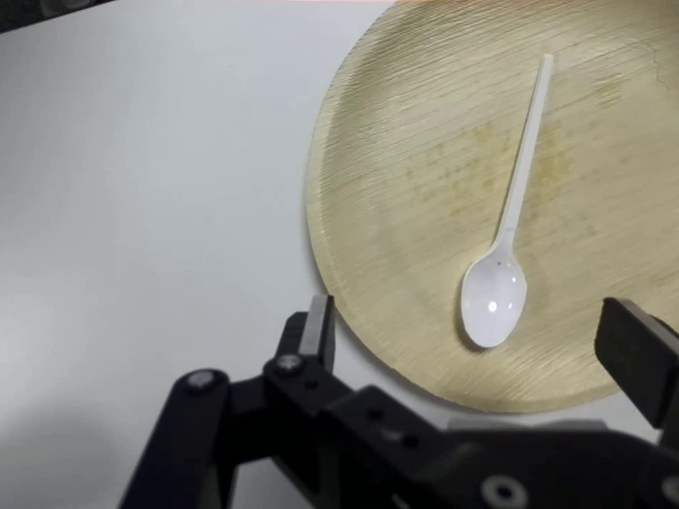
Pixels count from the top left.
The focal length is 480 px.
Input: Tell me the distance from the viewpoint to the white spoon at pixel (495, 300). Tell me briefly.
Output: 0.283 metres, roughly.
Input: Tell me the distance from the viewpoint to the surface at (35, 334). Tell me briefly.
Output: 0.336 metres, roughly.
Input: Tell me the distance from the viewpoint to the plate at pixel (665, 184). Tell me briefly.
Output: 0.264 metres, roughly.
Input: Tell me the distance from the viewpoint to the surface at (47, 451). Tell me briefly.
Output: 0.357 metres, roughly.
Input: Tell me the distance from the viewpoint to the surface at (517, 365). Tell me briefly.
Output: 0.295 metres, roughly.
